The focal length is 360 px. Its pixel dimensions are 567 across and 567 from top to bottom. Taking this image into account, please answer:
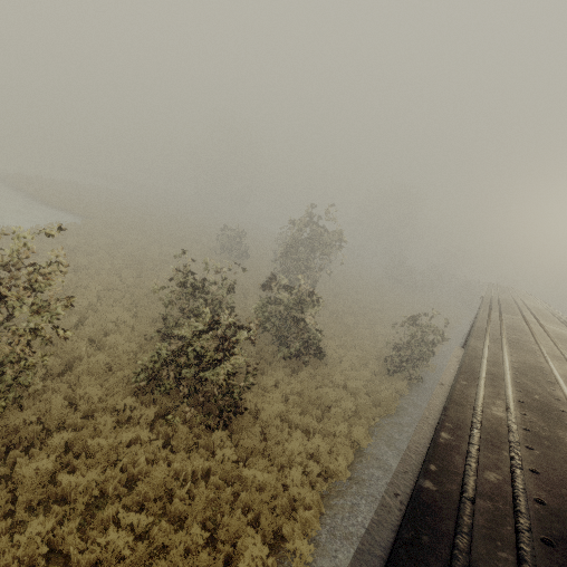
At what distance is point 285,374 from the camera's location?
14523 millimetres

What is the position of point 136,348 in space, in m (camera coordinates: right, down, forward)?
(-5.03, 2.21, 12.27)

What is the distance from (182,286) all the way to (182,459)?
513cm

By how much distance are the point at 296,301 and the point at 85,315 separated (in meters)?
8.24

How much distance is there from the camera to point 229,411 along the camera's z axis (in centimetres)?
955

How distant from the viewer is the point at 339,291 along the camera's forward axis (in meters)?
32.1

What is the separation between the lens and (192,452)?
9.17m

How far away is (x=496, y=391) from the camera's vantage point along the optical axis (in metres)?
3.63

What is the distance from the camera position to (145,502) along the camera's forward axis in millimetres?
7164

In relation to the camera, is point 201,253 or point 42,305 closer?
point 42,305

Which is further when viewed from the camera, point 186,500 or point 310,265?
point 310,265

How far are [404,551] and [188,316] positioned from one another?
12.5m

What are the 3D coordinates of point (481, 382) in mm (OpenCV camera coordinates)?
(2025, 1004, 3739)

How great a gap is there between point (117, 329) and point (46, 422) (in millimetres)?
5224

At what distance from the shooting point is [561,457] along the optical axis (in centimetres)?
253

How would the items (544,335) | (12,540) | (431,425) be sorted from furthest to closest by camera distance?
(544,335) > (12,540) > (431,425)

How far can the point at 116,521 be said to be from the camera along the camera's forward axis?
693 centimetres

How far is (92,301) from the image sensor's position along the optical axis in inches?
575

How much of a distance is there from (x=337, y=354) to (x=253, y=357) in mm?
4337

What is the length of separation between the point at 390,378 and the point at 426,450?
49.0 feet

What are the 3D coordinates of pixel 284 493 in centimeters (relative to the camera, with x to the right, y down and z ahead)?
(0, 488, 856)

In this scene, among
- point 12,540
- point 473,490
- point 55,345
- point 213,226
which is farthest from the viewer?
point 213,226

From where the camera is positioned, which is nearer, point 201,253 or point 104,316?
point 104,316
